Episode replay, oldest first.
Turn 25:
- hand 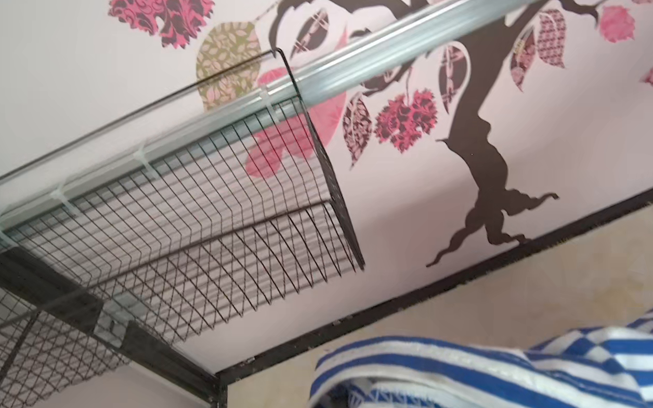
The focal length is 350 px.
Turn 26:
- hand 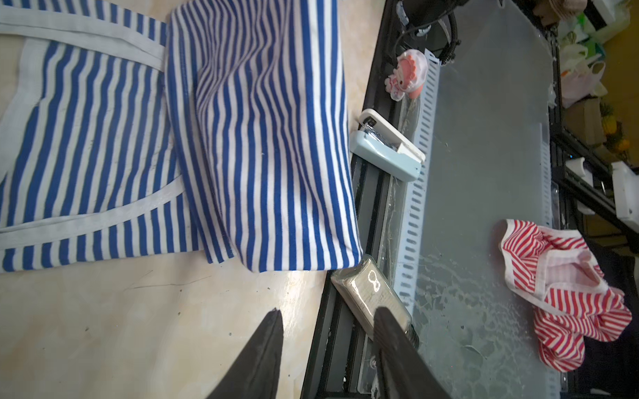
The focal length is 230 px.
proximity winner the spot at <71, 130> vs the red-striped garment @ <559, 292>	The spot at <71, 130>
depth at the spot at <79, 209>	19.0 centimetres
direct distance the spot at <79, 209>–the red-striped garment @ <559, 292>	63.5 centimetres
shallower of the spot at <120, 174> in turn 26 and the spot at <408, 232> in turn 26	The spot at <120, 174> in turn 26
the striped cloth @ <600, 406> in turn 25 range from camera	8.6 centimetres
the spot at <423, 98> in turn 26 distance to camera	36.3 centimetres
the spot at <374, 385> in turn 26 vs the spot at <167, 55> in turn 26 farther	The spot at <374, 385> in turn 26
